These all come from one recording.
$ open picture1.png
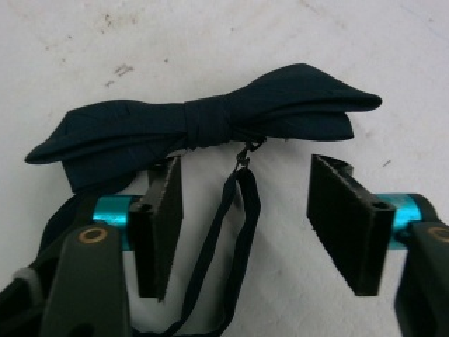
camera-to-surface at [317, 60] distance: 153 mm.
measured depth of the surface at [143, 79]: 145 mm.
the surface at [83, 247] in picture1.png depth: 60 mm.
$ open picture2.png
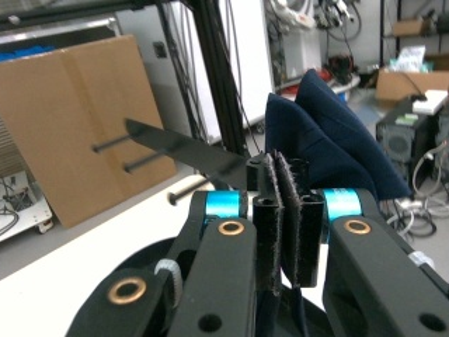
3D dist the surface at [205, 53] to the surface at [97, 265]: 966 mm.
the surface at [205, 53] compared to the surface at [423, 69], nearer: The surface at [205, 53].
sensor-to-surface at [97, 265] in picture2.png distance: 422 mm.
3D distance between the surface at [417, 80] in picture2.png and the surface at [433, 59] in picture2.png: 309 mm.
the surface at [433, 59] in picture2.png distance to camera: 2186 mm.
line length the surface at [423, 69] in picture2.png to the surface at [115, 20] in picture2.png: 2143 mm.
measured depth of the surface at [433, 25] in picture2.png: 2410 mm.
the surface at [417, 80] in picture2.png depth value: 2064 mm.
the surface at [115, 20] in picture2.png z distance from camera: 1927 mm.
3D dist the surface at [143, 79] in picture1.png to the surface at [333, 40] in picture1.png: 98 mm.
